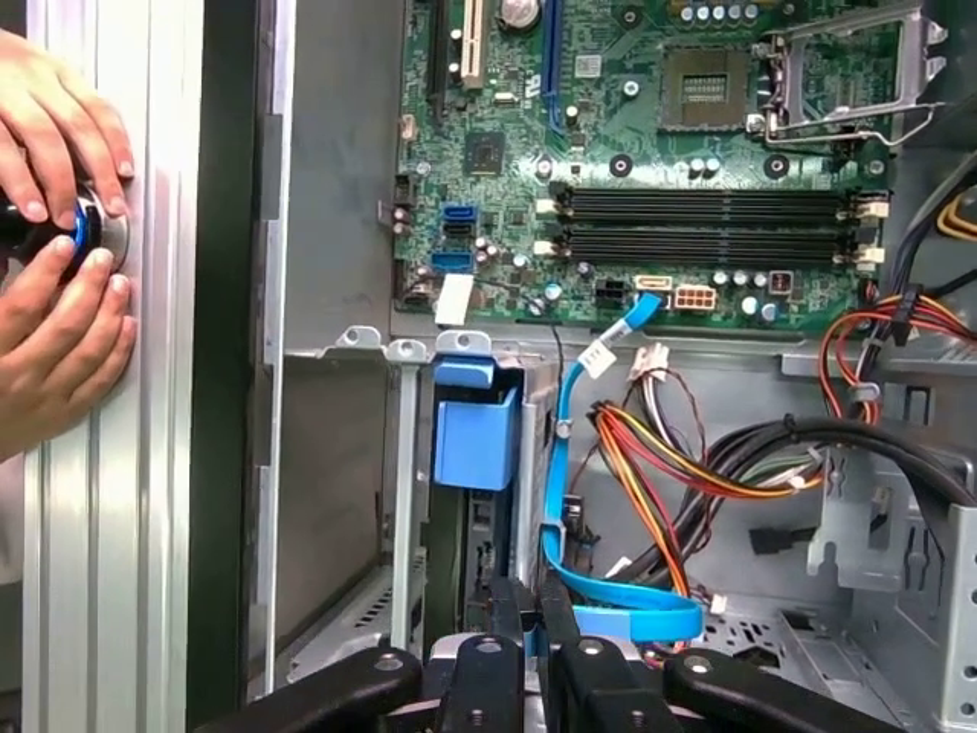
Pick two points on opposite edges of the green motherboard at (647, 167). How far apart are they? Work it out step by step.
True size ≈ 24.6 cm
Edges: (399, 167), (889, 167)
Size in the image = 889 - 399 = 490 px
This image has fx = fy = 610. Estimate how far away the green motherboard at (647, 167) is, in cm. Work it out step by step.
Depth = focal length * true size / size in the image = 610 * 24.6 / 490 = 30.6 cm
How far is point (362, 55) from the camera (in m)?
0.289
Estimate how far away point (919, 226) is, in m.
0.275
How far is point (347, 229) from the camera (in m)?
0.287
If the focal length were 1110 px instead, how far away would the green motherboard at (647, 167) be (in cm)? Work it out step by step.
Depth = focal length * true size / size in the image = 1110 * 24.6 / 490 = 55.7 cm
